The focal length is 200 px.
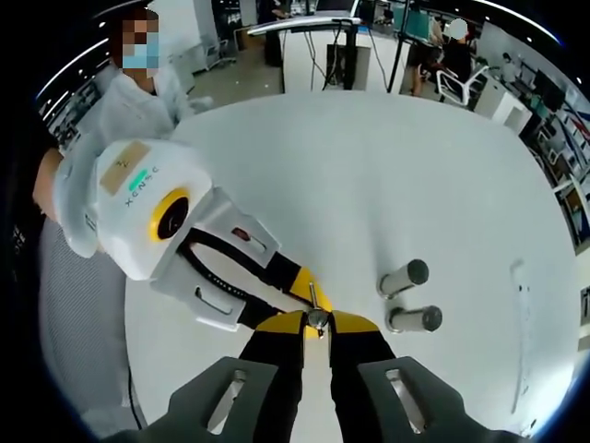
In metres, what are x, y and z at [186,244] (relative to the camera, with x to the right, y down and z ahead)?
(-0.079, 0.012, 0.110)

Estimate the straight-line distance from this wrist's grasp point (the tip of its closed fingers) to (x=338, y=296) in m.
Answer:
0.056

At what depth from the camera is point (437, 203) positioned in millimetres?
218

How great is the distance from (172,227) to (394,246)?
198mm

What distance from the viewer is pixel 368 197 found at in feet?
0.732

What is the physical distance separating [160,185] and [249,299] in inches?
3.55

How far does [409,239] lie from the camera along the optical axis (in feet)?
0.648

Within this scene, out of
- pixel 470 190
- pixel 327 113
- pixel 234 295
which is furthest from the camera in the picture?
pixel 327 113

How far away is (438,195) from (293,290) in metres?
0.230

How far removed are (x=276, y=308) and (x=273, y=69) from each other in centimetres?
309.3

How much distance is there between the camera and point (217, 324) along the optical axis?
0.344ft

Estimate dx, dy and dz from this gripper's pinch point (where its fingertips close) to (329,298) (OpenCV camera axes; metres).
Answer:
(0.018, 0.007, 0.049)

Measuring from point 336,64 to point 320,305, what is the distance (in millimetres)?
2452

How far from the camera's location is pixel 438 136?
28.7 centimetres

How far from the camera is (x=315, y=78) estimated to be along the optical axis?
4.699ft

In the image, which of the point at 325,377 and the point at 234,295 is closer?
the point at 234,295

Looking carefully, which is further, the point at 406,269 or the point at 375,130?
the point at 375,130

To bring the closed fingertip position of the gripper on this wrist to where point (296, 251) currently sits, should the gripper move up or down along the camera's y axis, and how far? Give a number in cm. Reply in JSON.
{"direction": "up", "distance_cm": 3.5}

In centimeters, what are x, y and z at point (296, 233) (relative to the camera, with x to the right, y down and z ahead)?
(-1.1, 0.8, 20.6)

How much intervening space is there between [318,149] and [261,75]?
2.737 metres

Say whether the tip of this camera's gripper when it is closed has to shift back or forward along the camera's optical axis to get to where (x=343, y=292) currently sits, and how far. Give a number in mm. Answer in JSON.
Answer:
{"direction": "forward", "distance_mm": 51}

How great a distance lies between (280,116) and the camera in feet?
1.008

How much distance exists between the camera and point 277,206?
222 millimetres

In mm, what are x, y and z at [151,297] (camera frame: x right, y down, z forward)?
(-191, 90, 172)

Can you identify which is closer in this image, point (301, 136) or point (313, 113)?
point (301, 136)

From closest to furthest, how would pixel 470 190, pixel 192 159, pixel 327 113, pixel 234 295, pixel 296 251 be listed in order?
pixel 192 159 → pixel 234 295 → pixel 296 251 → pixel 470 190 → pixel 327 113

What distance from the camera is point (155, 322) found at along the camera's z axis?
15.8 cm
